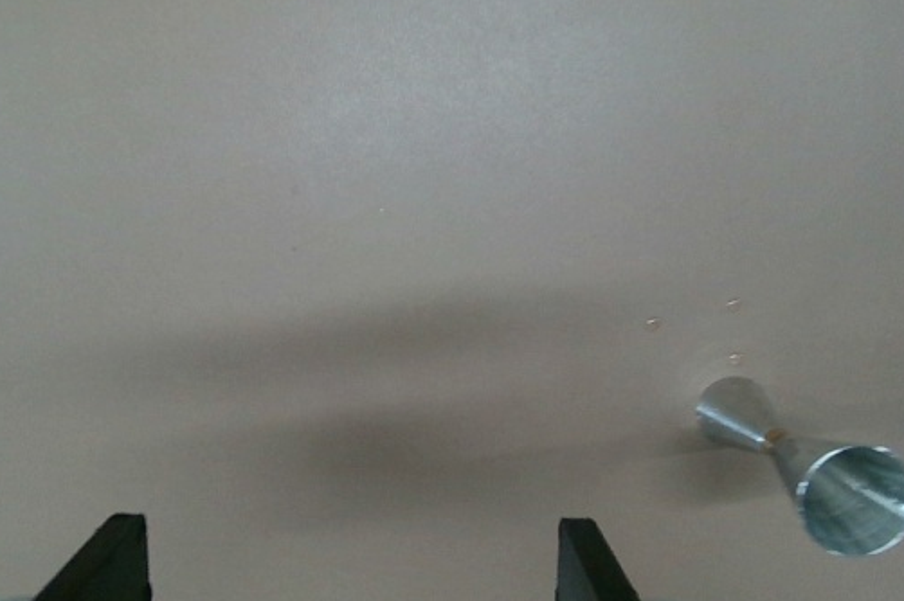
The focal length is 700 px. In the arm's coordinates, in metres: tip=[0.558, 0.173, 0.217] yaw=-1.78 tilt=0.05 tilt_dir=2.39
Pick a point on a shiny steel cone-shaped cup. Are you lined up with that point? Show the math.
Shiny steel cone-shaped cup: pixel (852, 492)
Where the gripper would land: (393, 325)
Error right in the image ≈ 0.203 m
Error up in the image ≈ -0.057 m
Image right, in the arm's axes = (cos(yaw), sin(yaw)) = (cos(-1.78), sin(-1.78)) = (-0.208, -0.978)
Image up, in the arm's axes = (-sin(yaw), cos(yaw)) = (0.978, -0.208)
Move = error right × image right + error up × image up = 0.203 × (-0.208, -0.978) + (-0.057) × (0.978, -0.208) = (-0.098, -0.187) m
New position = tip + move = (0.558, 0.173) + (-0.098, -0.187) = (0.460, -0.014) m
Length of the move = √((-0.098)² + (-0.187)²) = 0.211 m
Lined up (within 0.02 m)? 0.211 ≥ 0.02, so no
